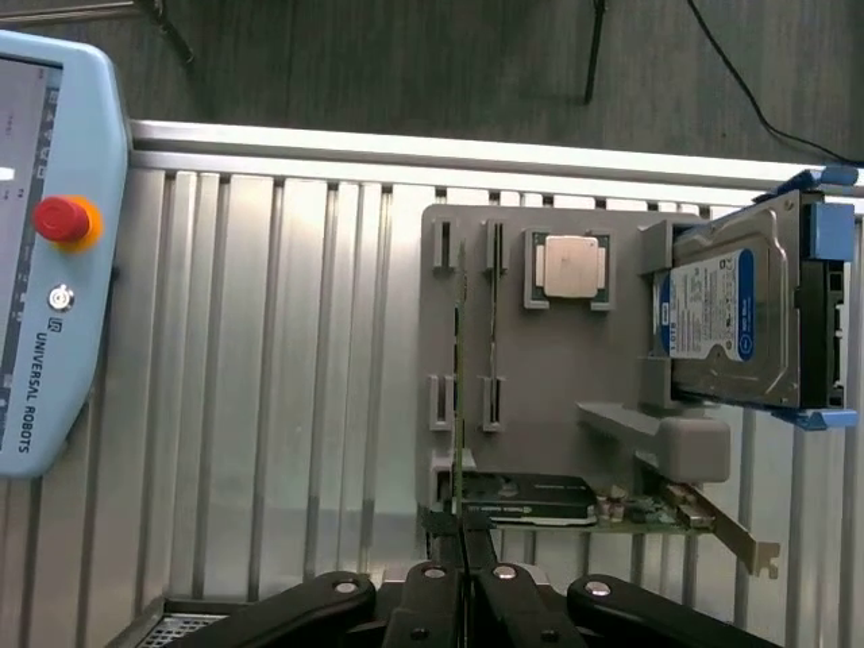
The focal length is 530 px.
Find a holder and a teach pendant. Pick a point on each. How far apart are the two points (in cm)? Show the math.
Holder: at (567, 447), depth ≈ 38.2 cm
Teach pendant: at (41, 258), depth ≈ 35.0 cm
Difference across the image ≈ 38.1 cm
Depth difference = 38.2 - 35.0 = 3.2 cm
Total distance = √(difference across the image² + depth difference²) = √(38.1² + 3.2²) = 38.2 cm
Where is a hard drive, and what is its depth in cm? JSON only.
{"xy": [736, 311], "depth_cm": 28.4}
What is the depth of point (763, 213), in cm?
26.4
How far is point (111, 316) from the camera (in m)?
0.381
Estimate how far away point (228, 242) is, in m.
0.386
